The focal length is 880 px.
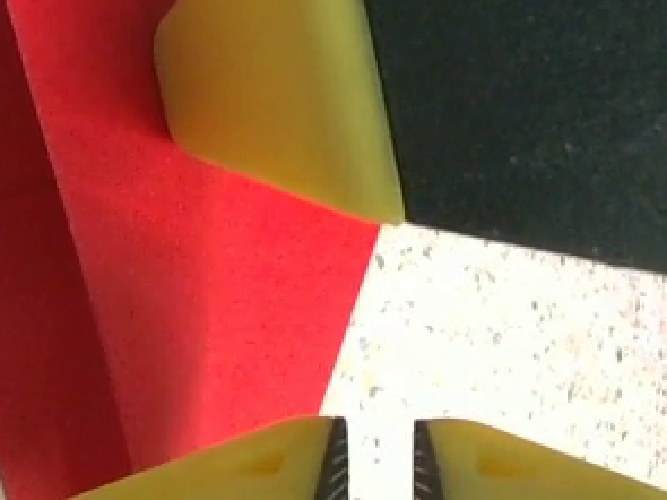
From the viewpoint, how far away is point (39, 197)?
11.9 cm

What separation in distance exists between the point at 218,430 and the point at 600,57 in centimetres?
9.0

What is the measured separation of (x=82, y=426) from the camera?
0.407ft

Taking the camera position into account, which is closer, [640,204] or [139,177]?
[640,204]

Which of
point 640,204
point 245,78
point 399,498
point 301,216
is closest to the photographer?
point 640,204

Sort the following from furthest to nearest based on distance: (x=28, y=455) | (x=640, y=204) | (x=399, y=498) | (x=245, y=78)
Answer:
(x=399, y=498) > (x=28, y=455) > (x=245, y=78) > (x=640, y=204)

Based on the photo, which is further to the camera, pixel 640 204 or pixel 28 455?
pixel 28 455

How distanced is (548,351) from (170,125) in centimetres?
13.1

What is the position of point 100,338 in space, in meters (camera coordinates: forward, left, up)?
(0.125, 0.032, -0.012)

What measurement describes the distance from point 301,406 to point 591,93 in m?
0.09

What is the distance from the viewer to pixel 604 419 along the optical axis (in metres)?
0.24

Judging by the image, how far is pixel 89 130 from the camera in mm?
118

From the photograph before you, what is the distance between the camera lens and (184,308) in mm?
133

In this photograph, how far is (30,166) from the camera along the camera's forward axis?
119mm

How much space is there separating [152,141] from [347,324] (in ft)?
0.18

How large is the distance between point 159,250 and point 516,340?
106mm

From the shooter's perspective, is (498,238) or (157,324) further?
(157,324)

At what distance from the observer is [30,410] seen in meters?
0.12

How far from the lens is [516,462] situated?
0.08 metres

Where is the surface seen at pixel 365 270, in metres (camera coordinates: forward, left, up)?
(0.166, -0.006, -0.003)

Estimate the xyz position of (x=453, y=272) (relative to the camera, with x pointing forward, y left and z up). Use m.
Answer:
(0.190, -0.026, -0.005)

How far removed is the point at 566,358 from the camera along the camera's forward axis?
0.736 feet
